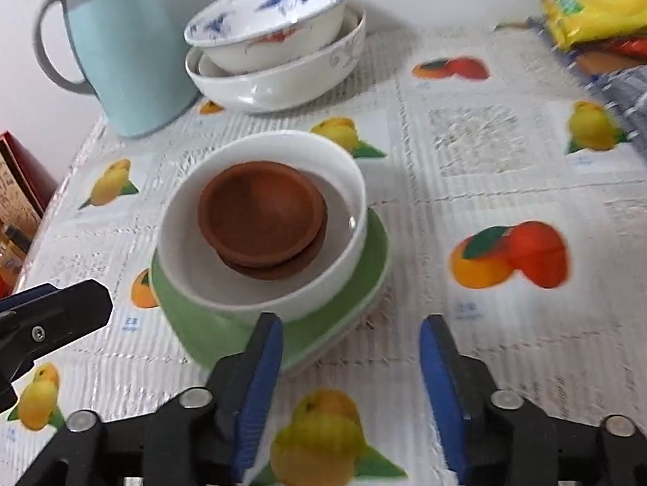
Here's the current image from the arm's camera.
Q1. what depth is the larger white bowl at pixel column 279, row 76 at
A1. approx. 32.1 cm

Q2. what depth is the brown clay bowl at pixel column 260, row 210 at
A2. approx. 23.1 cm

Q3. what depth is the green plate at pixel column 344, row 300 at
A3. approx. 21.0 cm

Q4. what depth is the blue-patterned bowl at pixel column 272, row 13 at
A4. approx. 42.6 cm

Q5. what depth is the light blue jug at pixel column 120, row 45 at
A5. approx. 33.8 cm

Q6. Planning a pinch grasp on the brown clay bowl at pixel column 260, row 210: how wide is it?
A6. approx. 7.5 cm

